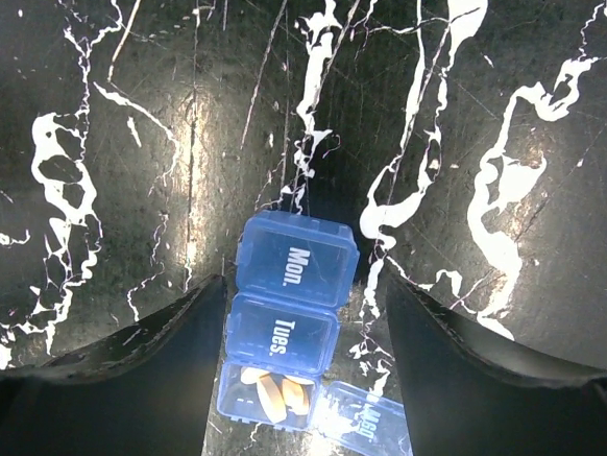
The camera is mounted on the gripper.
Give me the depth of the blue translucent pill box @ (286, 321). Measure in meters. 0.146
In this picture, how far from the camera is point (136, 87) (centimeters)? 14.8
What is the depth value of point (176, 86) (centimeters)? 14.7
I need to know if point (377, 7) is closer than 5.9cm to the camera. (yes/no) no
